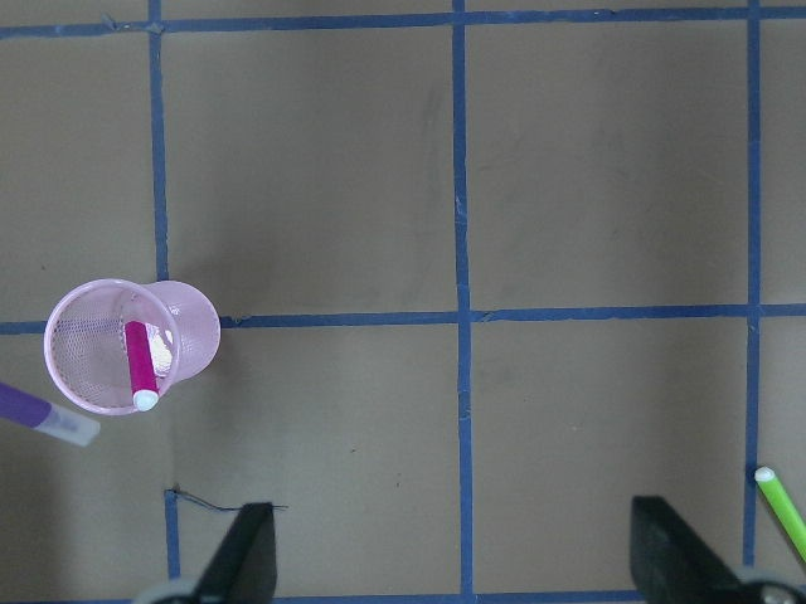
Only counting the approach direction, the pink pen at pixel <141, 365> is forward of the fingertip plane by 9.5 in.
